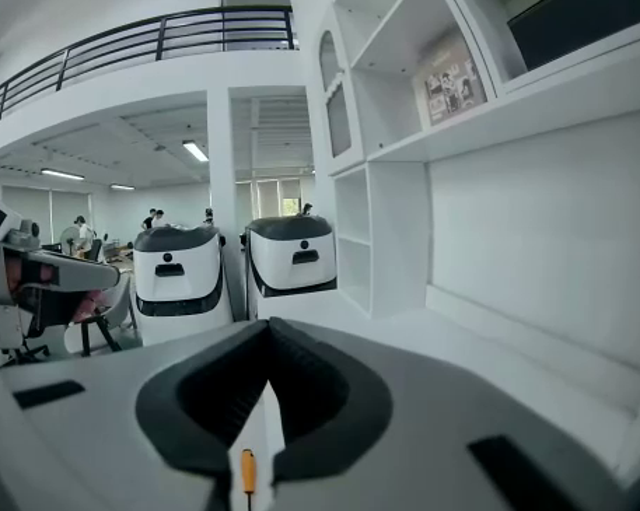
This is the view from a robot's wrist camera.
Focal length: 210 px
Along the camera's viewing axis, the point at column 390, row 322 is 672 mm out.
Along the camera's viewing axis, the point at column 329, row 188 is 1501 mm out.
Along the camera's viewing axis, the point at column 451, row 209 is 619 mm out.
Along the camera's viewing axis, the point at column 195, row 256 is 1016 mm out.
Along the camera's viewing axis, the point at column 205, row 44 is 1321 mm out.
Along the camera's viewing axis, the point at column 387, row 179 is 618 mm out.
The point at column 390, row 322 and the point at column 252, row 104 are 2436 mm apart.
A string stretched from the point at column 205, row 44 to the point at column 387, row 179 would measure 2476 mm.
